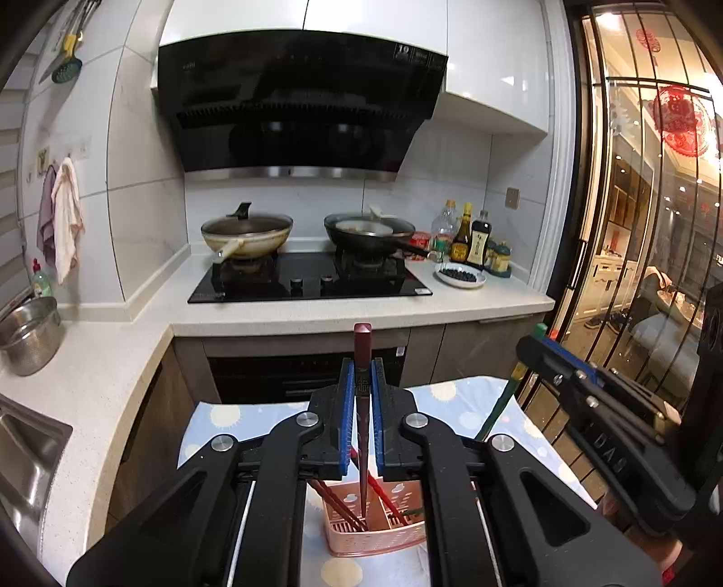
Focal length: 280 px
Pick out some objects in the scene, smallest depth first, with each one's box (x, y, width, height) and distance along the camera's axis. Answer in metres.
- red chopstick: [308, 480, 58, 51], 0.213 m
- black range hood: [157, 30, 290, 150], 0.652 m
- stainless steel pot: [201, 202, 92, 60], 0.760 m
- black frying pan: [324, 213, 114, 48], 0.846 m
- black gas stove: [188, 250, 244, 53], 0.967 m

